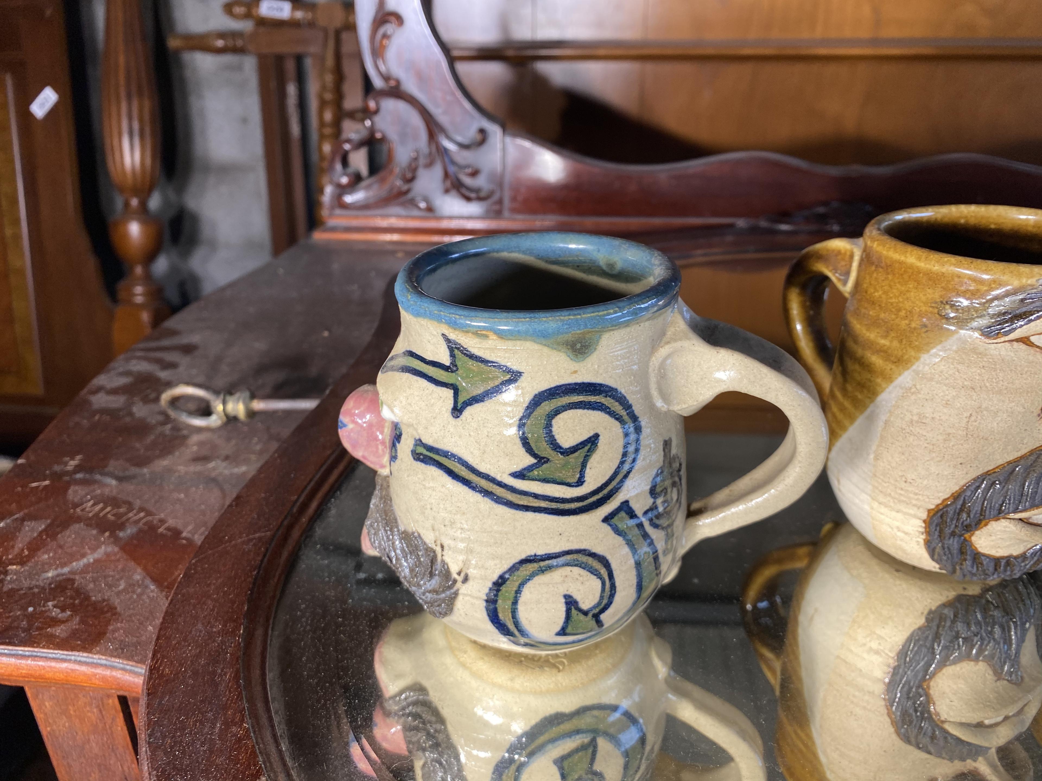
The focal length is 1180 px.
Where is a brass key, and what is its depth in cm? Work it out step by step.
Pixel: (226, 405)
Edges: (159, 403), (316, 405)
Apparent size = √((316 - 159)² + (405 - 403)²) = 157 px
Actual size ≈ 7.1 cm
Distance = focal length × actual size / apparent size = 1180 × 7.1 / 157 = 53.4 cm
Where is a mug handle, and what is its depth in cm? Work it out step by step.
Pixel: (752, 374)
Edges: (682, 303), (775, 511)
Apparent size = √((775 - 682)² + (511 - 303)²) = 228 px
Actual size ≈ 6.4 cm
Distance = focal length × actual size / apparent size = 1180 × 6.4 / 228 = 33.1 cm
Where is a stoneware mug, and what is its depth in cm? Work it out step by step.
Pixel: (556, 433)
Edges: (369, 521), (765, 342)
Apparent size = √((765 - 369)² + (521 - 342)²) = 435 px
Actual size ≈ 11.8 cm
Distance = focal length × actual size / apparent size = 1180 × 11.8 / 435 = 32.0 cm
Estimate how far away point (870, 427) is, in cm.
36.2
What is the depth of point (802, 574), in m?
0.399
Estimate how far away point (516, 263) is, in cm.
36.2
